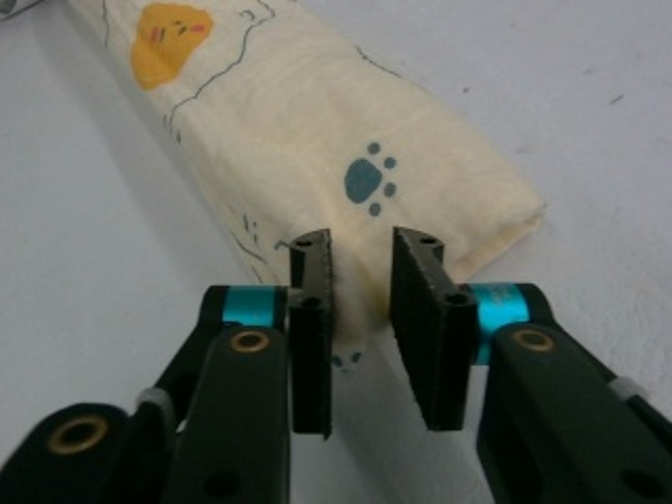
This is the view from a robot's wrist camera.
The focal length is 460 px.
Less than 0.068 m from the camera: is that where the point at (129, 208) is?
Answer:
no
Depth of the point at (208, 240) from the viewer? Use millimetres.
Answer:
approximately 145 mm
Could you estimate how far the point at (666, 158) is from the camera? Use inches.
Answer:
approximately 5.0 in
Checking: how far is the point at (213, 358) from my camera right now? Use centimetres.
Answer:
approximately 6.2 cm
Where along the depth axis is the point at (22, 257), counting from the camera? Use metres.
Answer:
approximately 0.160 m
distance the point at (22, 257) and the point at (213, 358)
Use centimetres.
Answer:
approximately 14.0 cm
